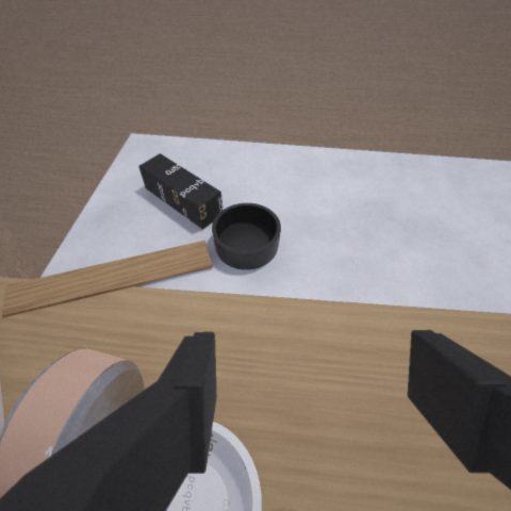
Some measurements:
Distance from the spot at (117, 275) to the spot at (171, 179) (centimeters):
10.6 cm
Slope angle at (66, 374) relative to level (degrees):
26 degrees
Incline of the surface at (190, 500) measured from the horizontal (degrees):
0 degrees
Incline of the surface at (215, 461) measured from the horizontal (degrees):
43 degrees
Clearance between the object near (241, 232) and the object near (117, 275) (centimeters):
0.7 cm
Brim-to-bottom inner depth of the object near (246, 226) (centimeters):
2.0 cm
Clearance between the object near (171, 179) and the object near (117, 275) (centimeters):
1.7 cm
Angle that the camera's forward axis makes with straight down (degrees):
38 degrees
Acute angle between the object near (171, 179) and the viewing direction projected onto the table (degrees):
48 degrees
